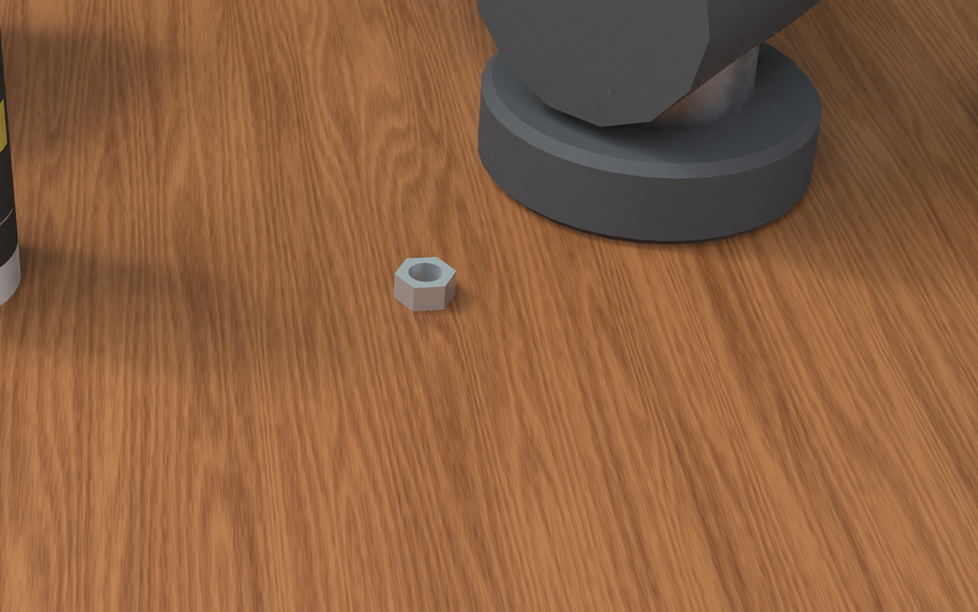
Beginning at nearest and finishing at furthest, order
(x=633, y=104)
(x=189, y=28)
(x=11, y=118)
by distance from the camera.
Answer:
(x=633, y=104)
(x=11, y=118)
(x=189, y=28)

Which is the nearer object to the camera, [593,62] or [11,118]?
[593,62]

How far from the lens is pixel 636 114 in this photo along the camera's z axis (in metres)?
0.765

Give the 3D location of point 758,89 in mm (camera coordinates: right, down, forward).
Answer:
(105, -84, 824)

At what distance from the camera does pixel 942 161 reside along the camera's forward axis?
2.808 feet

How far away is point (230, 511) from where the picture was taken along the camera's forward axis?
650mm

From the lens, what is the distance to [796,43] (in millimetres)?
938

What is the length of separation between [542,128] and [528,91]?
2.9 centimetres

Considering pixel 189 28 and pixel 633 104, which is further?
pixel 189 28

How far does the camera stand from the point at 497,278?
2.516 feet

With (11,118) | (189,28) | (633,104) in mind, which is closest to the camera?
(633,104)

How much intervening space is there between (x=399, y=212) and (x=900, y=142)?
216 mm

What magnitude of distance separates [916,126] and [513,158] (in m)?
0.188

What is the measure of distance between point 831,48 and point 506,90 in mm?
193

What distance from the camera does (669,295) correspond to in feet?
2.504

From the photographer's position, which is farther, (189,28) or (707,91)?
(189,28)

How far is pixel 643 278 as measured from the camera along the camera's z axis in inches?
30.38

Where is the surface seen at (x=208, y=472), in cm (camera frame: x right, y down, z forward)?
(-8.9, 5.2, 66.5)

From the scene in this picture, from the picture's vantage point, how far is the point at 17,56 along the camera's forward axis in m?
0.889

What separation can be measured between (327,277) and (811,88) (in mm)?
211

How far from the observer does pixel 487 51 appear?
916 millimetres

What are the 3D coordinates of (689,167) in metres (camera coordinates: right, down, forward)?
(0.073, -0.051, 0.773)

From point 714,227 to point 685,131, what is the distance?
3.8 cm
